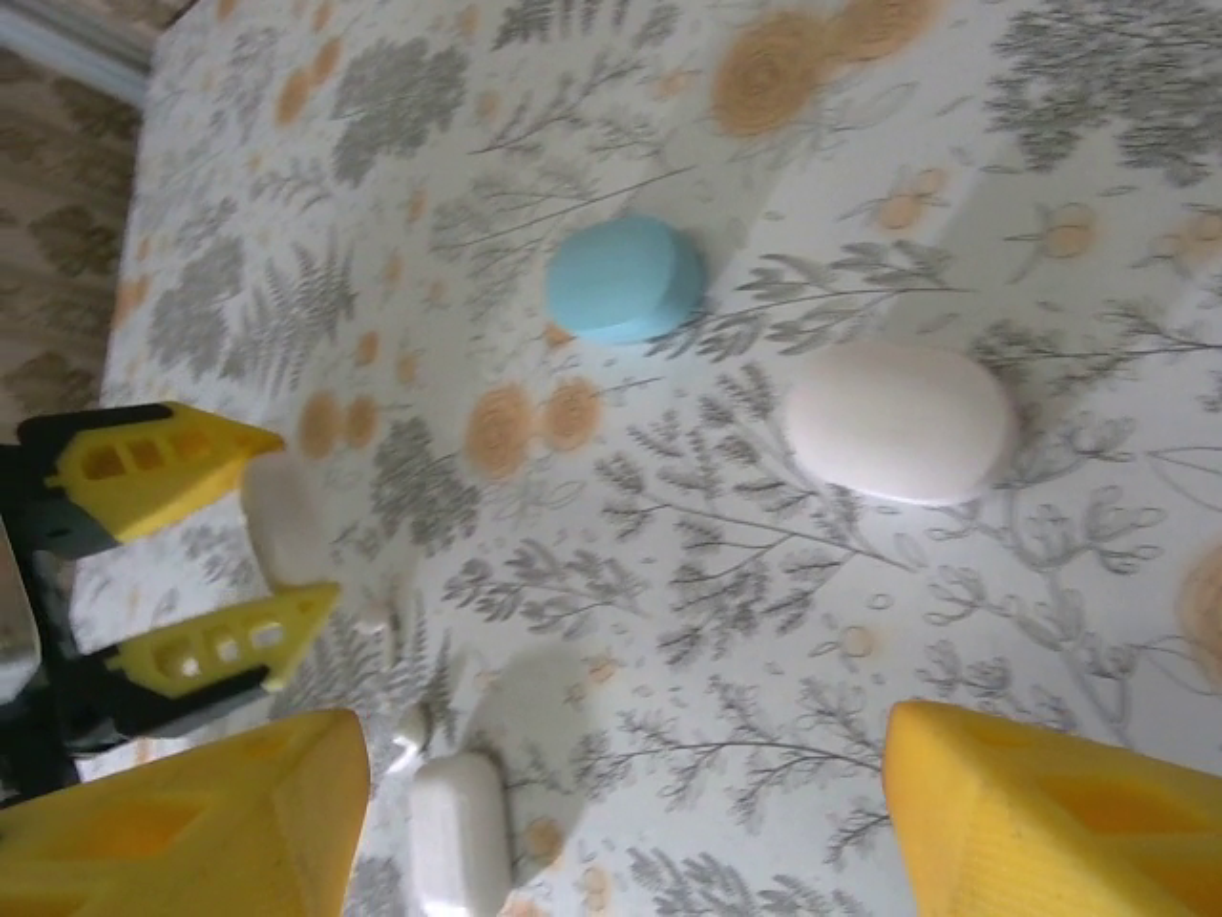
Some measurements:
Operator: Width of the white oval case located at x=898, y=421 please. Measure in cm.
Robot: About 4.0 centimeters.
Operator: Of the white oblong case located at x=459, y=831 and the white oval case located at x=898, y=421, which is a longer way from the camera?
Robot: My answer is the white oblong case.
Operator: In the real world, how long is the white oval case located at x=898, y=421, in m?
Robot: Estimated 0.059 meters.
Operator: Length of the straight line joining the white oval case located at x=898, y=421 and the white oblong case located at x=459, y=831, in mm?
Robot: Somewhere around 215 millimeters.
